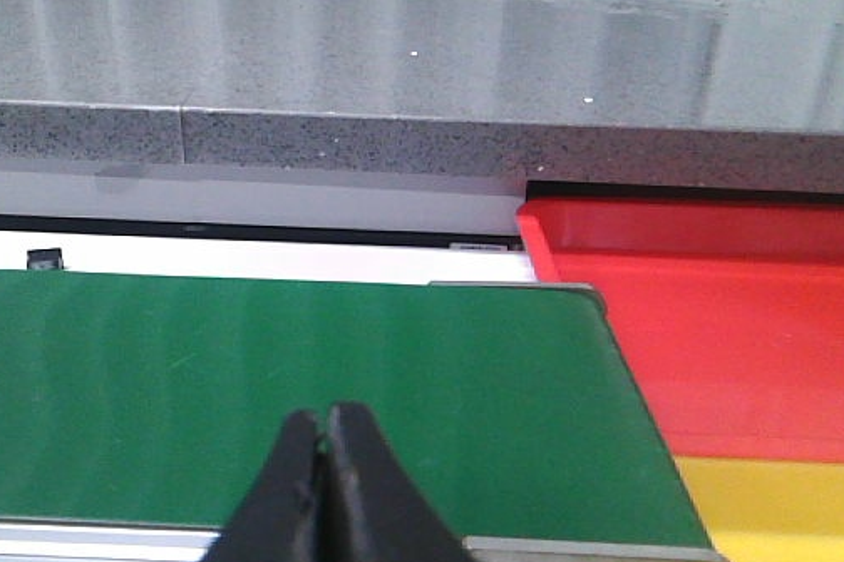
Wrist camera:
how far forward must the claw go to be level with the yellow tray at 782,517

18 cm

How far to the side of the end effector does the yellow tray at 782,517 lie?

right 18 cm

